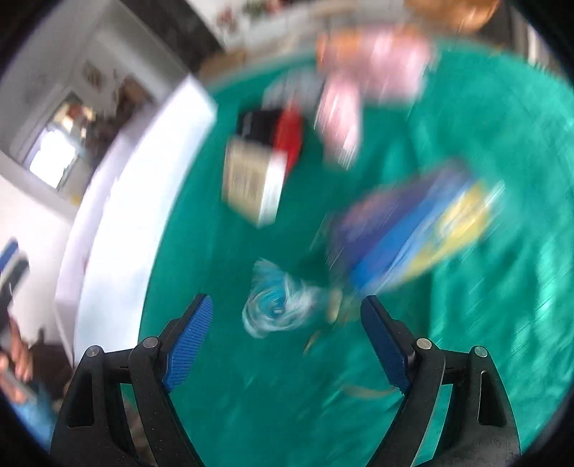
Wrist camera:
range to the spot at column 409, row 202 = 11.7 cm.
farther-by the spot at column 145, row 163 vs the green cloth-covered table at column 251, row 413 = 10.9 cm.
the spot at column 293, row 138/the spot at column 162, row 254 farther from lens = The spot at column 162, row 254.
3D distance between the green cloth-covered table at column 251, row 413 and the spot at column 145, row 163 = 33.9 cm.
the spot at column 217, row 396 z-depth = 17.4 cm.
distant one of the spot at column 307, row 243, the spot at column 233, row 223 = The spot at column 233, row 223.
